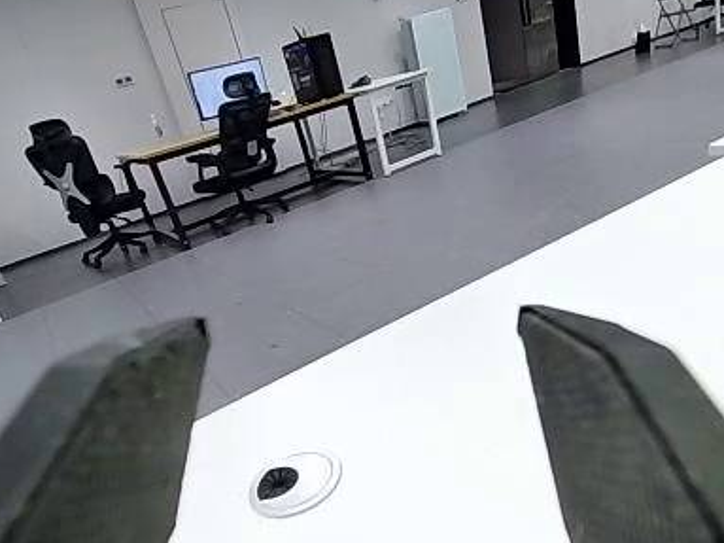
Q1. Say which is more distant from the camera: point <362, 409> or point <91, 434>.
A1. point <362, 409>

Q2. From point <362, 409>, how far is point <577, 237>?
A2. roughly 35.2 centimetres

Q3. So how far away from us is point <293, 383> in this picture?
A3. roughly 47.6 centimetres

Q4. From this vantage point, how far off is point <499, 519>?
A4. roughly 30.5 centimetres

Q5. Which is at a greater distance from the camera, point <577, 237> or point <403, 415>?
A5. point <577, 237>

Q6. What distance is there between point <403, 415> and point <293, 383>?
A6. roughly 11.2 centimetres

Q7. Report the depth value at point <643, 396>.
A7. roughly 6.6 centimetres

